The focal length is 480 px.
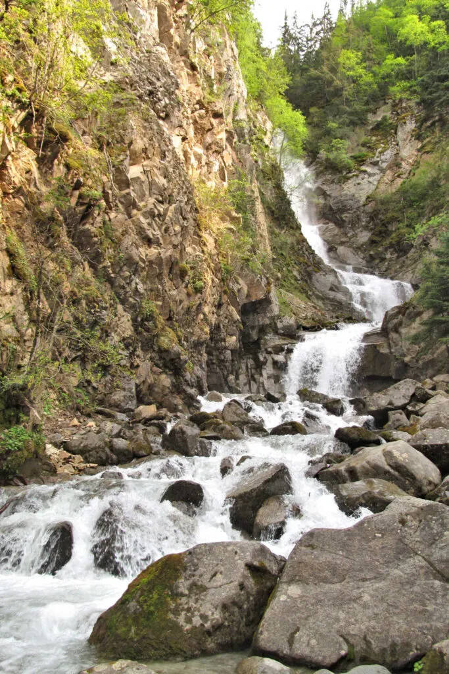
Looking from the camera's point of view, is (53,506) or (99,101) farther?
(99,101)

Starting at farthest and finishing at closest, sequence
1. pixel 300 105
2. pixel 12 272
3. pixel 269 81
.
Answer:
pixel 300 105, pixel 269 81, pixel 12 272

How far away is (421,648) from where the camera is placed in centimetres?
419

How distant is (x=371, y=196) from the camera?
40.0 meters

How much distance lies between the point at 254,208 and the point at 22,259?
19.2 metres

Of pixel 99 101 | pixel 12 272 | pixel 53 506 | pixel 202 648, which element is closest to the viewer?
pixel 202 648

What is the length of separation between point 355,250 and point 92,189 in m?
28.2

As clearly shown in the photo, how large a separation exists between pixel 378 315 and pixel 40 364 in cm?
2580

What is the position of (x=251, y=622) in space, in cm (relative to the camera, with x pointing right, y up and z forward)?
(28, -293, 489)

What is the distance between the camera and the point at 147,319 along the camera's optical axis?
55.5ft

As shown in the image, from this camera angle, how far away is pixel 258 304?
82.1 ft

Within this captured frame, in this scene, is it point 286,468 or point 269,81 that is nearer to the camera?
point 286,468

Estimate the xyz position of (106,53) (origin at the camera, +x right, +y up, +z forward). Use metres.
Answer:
(-4.50, 10.82, 18.19)

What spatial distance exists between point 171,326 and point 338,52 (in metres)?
46.2

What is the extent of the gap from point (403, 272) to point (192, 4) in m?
21.3

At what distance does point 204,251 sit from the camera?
21516 mm

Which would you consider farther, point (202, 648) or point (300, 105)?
point (300, 105)

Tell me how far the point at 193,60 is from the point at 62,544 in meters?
25.1

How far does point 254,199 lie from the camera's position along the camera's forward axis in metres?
28.4

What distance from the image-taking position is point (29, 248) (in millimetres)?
12547

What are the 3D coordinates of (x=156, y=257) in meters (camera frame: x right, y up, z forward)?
(-2.53, 2.96, 17.61)

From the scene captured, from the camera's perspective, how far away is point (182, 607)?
4.88 metres

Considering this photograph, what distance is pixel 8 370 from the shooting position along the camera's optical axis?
9.98 m
